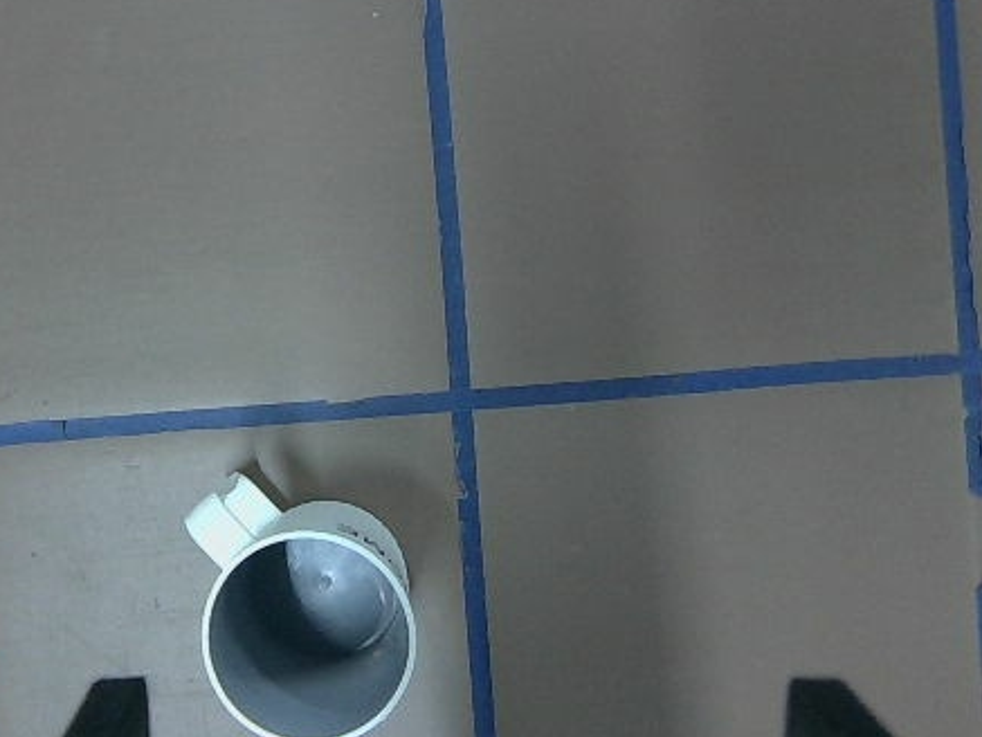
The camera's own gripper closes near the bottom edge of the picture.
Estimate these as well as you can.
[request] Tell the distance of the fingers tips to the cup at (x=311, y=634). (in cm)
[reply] 34.9 cm
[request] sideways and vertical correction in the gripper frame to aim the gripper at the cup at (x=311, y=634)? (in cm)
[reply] 4.7 cm left; 12.5 cm down
